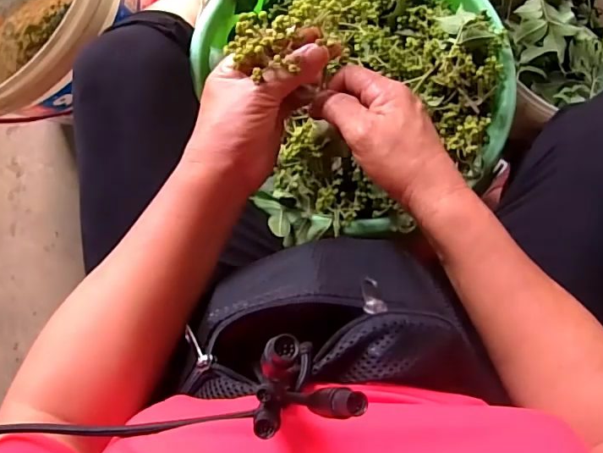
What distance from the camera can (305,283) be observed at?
1.041 feet

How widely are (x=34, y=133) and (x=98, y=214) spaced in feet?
1.843

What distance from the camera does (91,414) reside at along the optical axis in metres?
0.283

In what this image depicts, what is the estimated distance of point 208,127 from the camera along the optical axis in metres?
0.354

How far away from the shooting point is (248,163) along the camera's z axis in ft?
1.186

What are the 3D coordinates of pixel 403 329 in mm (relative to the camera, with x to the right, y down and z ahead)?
(57, 57, 282)

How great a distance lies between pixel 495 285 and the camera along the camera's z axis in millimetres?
319

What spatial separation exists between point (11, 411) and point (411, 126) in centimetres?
32.3

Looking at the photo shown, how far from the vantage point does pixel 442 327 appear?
28.6 centimetres

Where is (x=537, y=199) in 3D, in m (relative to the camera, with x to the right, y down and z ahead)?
(0.199, -0.029, 0.410)

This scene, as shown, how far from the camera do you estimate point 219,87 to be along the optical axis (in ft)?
1.192

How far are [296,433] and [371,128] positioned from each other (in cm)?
20.8

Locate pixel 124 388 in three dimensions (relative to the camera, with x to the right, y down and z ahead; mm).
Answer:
(-110, 97, 296)

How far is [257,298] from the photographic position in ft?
1.023

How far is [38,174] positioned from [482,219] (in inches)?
31.70

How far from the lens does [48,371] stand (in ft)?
0.941
